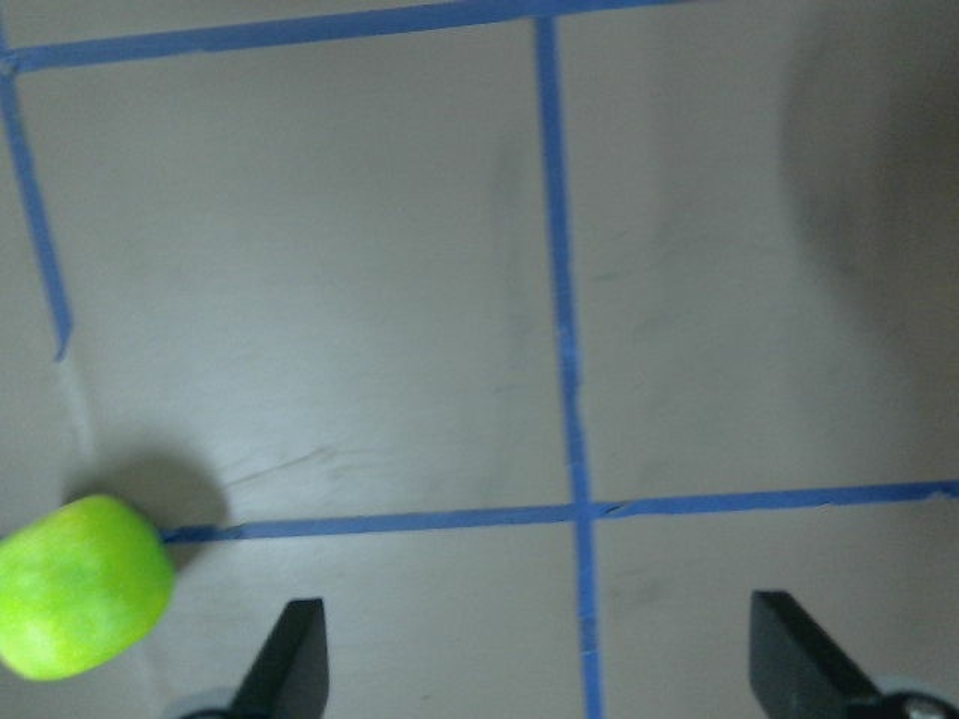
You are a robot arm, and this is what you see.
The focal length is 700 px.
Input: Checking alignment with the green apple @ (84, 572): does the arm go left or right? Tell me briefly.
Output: To grasp the green apple @ (84, 572), the jaws have to slide left.
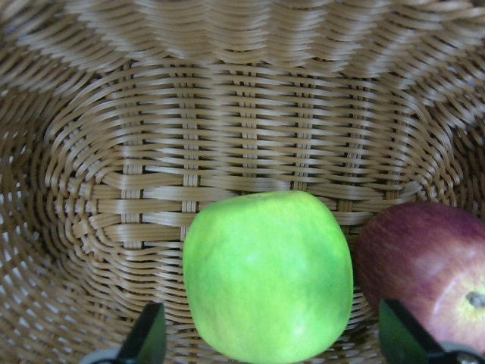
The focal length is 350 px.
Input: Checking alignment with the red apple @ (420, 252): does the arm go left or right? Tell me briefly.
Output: To grasp the red apple @ (420, 252), the jaws have to slide right.
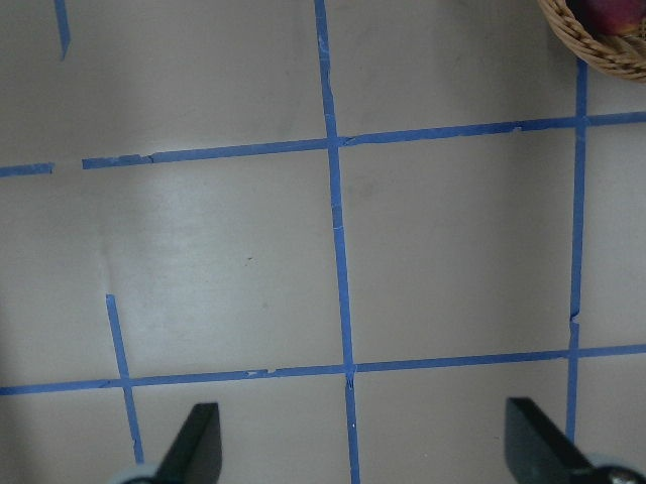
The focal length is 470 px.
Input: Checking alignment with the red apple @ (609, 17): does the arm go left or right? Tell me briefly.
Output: To grasp the red apple @ (609, 17), the jaws have to slide right.
